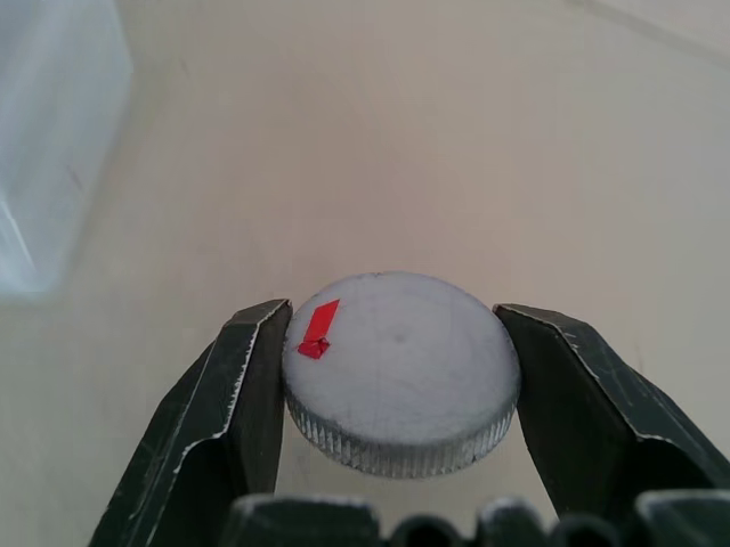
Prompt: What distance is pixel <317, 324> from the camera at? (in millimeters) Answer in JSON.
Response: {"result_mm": 90}

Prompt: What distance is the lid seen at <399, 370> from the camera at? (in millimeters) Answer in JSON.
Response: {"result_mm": 81}

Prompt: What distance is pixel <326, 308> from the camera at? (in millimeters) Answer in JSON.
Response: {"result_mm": 93}

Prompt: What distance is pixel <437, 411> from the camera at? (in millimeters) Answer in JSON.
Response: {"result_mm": 75}

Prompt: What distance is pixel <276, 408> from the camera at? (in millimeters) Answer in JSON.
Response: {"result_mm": 83}

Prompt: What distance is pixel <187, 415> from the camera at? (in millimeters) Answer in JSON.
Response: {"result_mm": 62}

